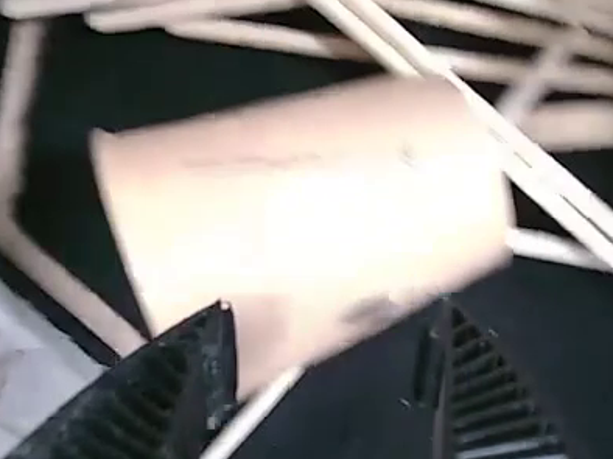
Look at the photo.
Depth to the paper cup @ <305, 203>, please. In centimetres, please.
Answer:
That's 16.1 cm.
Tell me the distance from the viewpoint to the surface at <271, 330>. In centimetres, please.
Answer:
It's roughly 16.7 cm from the lens.
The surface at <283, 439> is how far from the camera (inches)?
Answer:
I'd say 9.5 in.
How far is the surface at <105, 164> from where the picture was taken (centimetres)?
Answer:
15.6 cm from the camera.
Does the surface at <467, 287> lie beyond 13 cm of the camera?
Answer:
yep
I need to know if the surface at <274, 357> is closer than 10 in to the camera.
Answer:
yep
